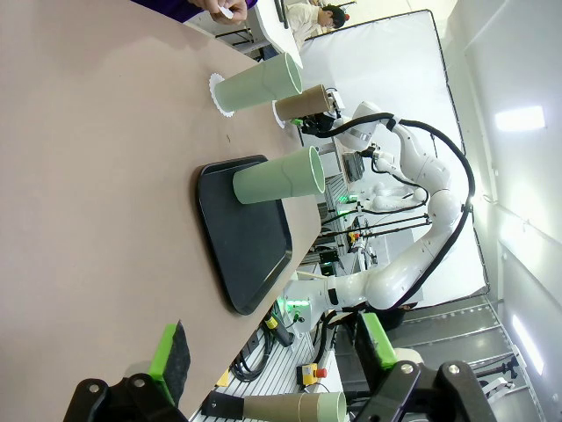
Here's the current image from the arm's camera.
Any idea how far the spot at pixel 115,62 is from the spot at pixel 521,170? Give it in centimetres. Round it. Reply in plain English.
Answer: Measured in 3D, the distance from the spot at pixel 115,62 to the spot at pixel 521,170 is 365 centimetres.
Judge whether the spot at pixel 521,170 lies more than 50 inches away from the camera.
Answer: Yes.
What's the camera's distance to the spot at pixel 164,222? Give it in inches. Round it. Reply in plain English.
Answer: From the lens, the spot at pixel 164,222 is about 16 inches away.
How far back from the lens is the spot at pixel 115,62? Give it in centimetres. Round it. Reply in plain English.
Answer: From where the picture was taken, the spot at pixel 115,62 is about 35 centimetres away.
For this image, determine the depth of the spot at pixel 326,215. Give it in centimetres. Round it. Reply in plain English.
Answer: The camera sees the spot at pixel 326,215 at a depth of 251 centimetres.
